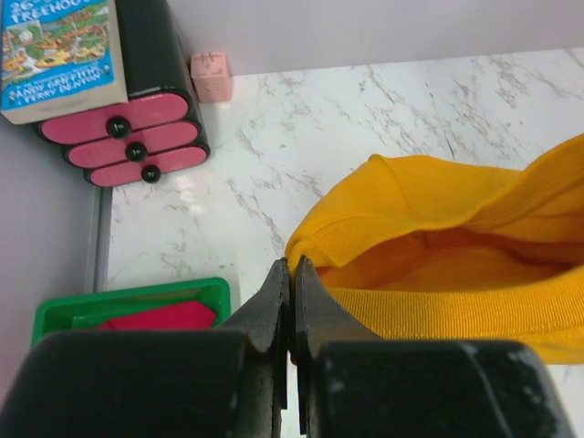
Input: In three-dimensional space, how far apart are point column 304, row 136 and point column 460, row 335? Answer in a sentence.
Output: Measured in 3D, the distance from point column 304, row 136 to point column 460, row 335 is 53.4 centimetres.
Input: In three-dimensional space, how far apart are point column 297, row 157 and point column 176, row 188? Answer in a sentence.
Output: Measured in 3D, the distance from point column 297, row 157 to point column 176, row 188 is 20.9 centimetres.
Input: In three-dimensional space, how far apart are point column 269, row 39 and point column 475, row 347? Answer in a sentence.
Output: Measured in 3D, the distance from point column 269, row 39 to point column 475, row 347 is 67.8 centimetres.
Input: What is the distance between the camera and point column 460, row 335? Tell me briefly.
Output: The depth of point column 460, row 335 is 14.3 centimetres.
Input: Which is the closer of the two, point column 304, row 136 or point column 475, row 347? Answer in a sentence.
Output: Out of point column 304, row 136 and point column 475, row 347, closest to the camera is point column 475, row 347.
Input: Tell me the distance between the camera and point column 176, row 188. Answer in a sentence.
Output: As far as I can tell, point column 176, row 188 is 59.2 centimetres from the camera.
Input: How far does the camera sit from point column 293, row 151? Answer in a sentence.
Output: Seen from the camera, point column 293, row 151 lies at a depth of 62.4 centimetres.
